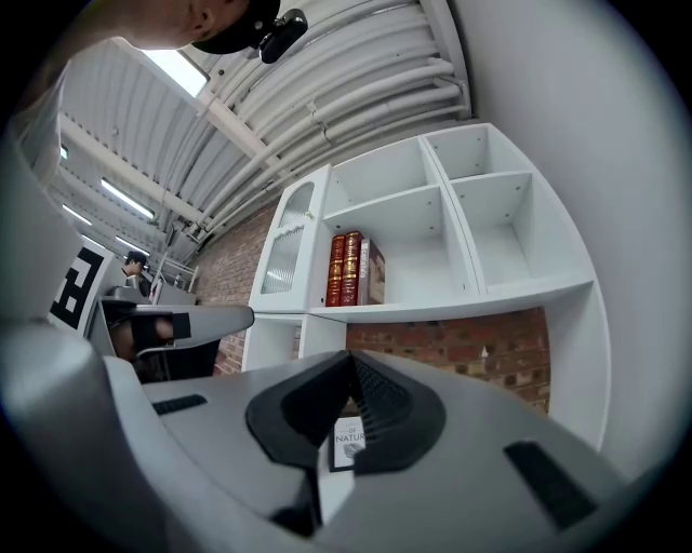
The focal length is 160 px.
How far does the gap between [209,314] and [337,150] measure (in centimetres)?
145.7

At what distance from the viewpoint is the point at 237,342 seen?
1.036m

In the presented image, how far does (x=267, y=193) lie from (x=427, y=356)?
196.2 cm

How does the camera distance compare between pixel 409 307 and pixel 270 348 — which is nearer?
pixel 409 307

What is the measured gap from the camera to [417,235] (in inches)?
23.11

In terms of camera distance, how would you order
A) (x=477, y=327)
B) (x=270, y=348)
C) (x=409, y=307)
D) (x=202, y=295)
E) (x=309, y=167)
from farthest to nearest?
(x=202, y=295) → (x=309, y=167) → (x=270, y=348) → (x=477, y=327) → (x=409, y=307)

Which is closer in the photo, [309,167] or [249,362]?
[249,362]

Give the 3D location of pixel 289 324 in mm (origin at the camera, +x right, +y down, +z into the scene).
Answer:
(-261, 228, 672)

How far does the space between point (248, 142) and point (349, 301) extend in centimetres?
179.9

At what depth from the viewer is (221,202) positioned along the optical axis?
5.358 ft

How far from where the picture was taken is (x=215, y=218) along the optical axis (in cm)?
186.8

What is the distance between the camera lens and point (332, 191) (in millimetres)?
643

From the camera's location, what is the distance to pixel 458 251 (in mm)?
335

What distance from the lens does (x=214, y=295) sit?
1.560 meters

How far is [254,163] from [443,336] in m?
1.829

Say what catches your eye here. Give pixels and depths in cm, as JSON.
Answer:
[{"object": "cabinet door", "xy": [284, 251], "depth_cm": 57.4}]

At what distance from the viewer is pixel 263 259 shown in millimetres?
615

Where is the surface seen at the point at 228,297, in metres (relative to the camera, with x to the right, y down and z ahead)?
(-1.142, 0.240, 1.341)
